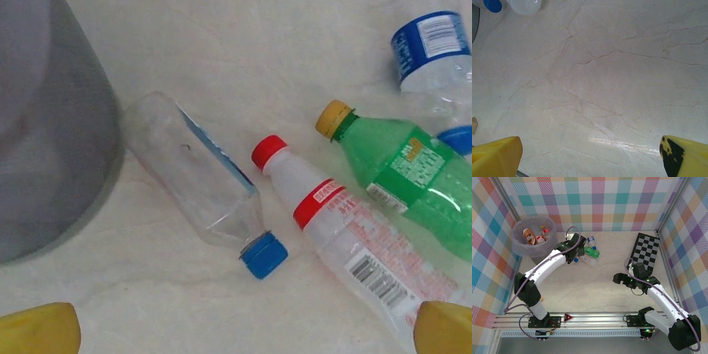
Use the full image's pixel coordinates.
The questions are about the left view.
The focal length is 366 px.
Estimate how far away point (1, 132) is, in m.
0.169
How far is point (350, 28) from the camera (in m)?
0.357
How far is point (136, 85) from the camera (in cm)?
34.9
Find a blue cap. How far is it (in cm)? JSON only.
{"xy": [264, 255], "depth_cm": 25.5}
